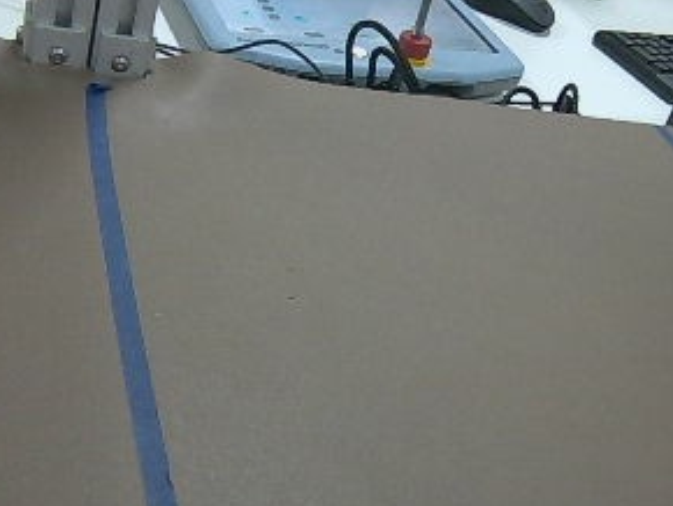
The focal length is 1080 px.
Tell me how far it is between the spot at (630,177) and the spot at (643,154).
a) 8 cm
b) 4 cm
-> b) 4 cm
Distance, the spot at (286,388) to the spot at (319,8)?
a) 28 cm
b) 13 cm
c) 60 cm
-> c) 60 cm
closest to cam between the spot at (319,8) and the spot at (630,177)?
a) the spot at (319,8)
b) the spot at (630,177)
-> b) the spot at (630,177)
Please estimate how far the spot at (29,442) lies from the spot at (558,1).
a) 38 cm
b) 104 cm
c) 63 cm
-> b) 104 cm
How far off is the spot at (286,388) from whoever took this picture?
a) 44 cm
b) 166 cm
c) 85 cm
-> a) 44 cm
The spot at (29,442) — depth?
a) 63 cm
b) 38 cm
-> b) 38 cm
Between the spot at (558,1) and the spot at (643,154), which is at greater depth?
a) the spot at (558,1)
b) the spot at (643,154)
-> a) the spot at (558,1)
